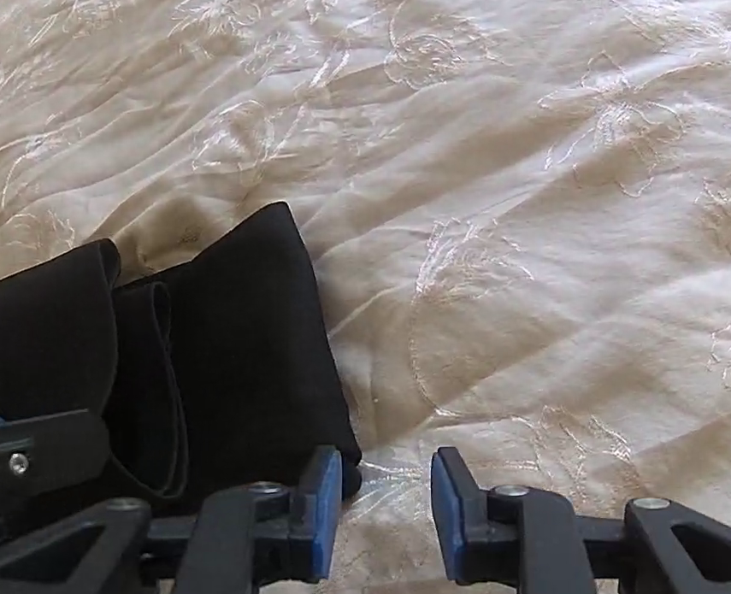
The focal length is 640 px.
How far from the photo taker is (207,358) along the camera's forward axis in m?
0.24

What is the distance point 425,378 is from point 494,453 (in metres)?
0.04

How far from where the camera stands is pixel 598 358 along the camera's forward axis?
0.674 ft

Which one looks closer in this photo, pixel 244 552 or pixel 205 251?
pixel 244 552

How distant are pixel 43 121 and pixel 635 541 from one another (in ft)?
1.33

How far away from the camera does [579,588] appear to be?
66mm

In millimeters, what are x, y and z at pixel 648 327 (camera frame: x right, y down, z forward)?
(97, 10, 205)

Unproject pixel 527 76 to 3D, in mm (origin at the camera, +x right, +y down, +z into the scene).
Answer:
(74, -102, 276)

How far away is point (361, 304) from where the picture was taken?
24.4 centimetres

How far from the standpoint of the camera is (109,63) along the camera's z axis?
0.38 meters

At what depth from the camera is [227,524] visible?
0.08 metres

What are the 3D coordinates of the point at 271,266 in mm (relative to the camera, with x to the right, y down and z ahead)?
(-37, -12, 252)

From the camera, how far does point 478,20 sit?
0.997 feet

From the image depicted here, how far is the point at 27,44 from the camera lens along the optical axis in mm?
434

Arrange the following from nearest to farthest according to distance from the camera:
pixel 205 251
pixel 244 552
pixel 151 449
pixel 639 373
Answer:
pixel 244 552
pixel 639 373
pixel 151 449
pixel 205 251

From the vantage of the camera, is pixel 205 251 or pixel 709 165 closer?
pixel 709 165

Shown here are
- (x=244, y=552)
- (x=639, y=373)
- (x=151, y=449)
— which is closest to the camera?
(x=244, y=552)

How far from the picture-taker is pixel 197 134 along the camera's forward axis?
315 millimetres

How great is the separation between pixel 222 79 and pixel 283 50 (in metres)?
0.04

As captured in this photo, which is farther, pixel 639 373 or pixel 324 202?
pixel 324 202

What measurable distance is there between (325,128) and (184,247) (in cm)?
8.5

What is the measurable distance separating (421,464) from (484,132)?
143 mm

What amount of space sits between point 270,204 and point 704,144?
0.19 metres
